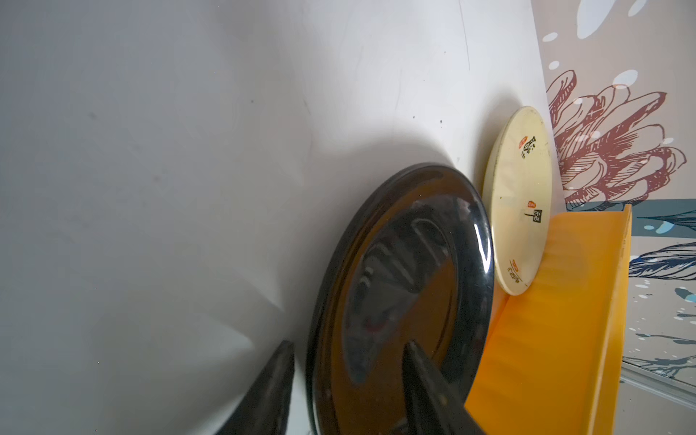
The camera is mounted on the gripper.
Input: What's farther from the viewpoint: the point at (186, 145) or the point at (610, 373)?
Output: the point at (610, 373)
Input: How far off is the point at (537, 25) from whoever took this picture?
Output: 263 millimetres
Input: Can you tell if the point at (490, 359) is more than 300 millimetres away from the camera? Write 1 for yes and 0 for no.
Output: 0
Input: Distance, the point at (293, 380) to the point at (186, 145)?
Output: 91 millimetres
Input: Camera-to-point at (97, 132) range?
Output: 60 millimetres
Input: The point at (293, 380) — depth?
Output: 100 millimetres
